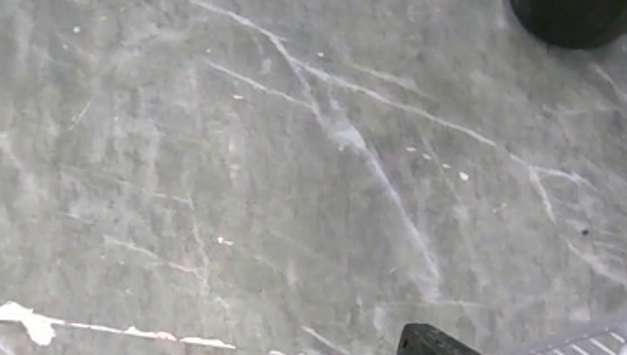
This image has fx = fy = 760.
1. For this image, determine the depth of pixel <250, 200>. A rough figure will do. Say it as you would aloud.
Thirty-seven centimetres
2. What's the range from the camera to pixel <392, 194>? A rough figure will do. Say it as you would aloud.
Thirty-eight centimetres
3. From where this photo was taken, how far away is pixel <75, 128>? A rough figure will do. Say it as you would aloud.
Thirty-seven centimetres
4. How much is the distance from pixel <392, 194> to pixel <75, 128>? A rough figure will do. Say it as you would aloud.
Sixteen centimetres
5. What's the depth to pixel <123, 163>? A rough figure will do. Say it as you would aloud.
Thirty-six centimetres
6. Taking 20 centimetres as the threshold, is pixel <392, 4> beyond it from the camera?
Yep
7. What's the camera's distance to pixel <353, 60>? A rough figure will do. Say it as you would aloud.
Forty-one centimetres
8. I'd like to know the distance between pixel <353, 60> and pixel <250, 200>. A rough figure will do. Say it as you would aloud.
Nine centimetres
